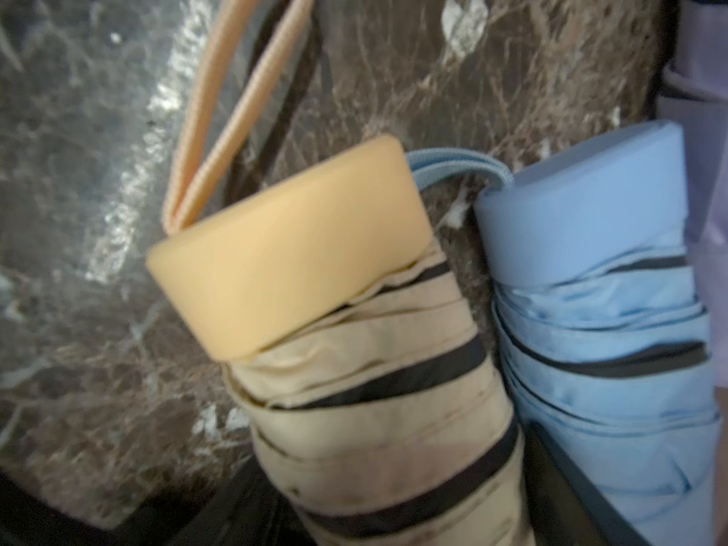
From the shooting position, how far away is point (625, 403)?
76 mm

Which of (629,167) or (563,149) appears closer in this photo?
(629,167)

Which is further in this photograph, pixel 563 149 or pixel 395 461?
pixel 563 149

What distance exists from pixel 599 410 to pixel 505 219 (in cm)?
5.5

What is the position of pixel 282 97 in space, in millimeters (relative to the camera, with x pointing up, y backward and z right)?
(38, -73, -18)

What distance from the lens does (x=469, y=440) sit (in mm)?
64

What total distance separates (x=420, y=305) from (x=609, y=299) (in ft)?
0.171

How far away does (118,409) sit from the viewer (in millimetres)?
88

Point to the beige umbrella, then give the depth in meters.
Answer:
[371,401], 0.057 meters

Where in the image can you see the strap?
(198, 118)

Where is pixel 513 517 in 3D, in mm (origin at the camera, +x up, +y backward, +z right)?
(-55, -71, 36)

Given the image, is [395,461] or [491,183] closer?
[395,461]

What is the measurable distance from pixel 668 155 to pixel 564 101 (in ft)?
0.102

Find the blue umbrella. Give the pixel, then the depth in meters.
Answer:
(608, 331), 0.073 meters

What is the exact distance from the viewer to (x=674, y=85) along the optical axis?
0.260ft

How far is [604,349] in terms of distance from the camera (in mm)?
73

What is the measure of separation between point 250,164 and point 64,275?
48mm

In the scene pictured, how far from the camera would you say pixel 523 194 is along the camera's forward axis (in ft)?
0.229

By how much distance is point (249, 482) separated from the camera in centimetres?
7.8

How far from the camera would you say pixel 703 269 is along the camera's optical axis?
85 millimetres
